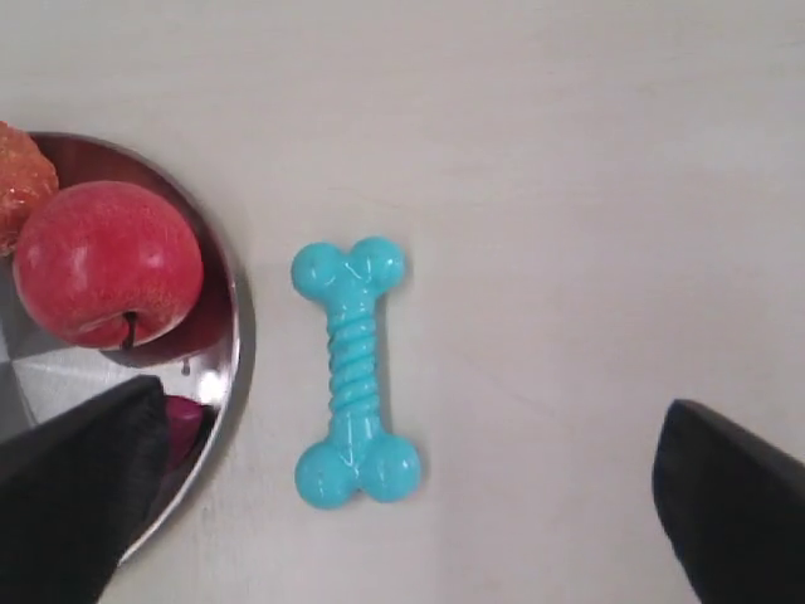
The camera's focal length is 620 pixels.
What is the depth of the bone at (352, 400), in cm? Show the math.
Real size ≈ 12.0 cm
Endpoints: (341, 249), (360, 490)
Apparent size = √((360 - 341)² + (490 - 249)²) = 242 px
Depth = focal length × real size / apparent size = 620 × 12.0 / 242 = 30.7 cm
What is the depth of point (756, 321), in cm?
32.3
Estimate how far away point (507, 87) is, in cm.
37.1
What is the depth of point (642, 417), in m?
0.31
